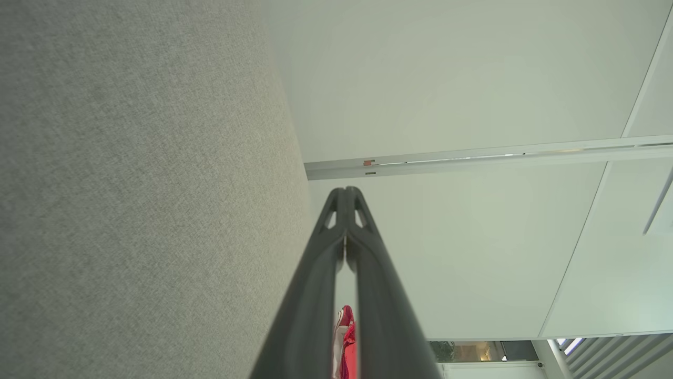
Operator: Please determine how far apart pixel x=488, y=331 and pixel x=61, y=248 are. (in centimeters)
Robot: ~154 cm
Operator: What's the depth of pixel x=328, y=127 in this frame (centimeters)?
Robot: I'd say 77 cm.
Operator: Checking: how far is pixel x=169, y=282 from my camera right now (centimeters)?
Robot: The camera is 18 cm from pixel x=169, y=282.
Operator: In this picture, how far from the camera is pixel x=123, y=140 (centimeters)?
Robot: The depth is 15 cm.
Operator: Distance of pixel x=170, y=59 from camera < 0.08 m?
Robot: no
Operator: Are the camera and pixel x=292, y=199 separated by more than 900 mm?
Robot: no
